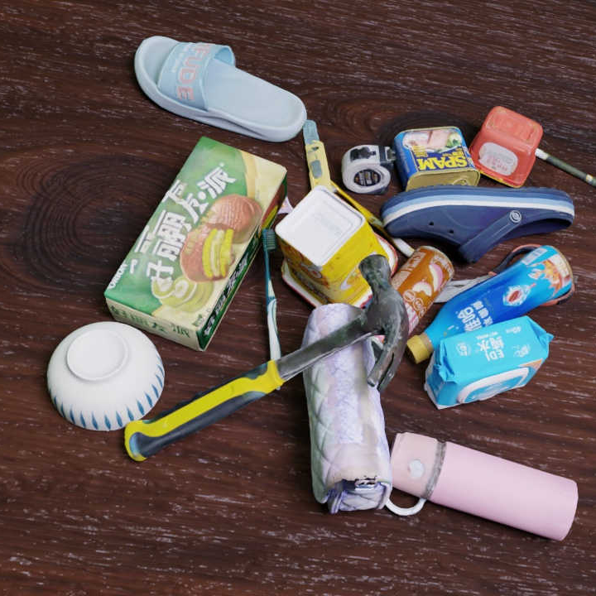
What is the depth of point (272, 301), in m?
0.859
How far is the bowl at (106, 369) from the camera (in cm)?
79.3
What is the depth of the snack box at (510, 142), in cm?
104.4
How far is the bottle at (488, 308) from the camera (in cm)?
90.8
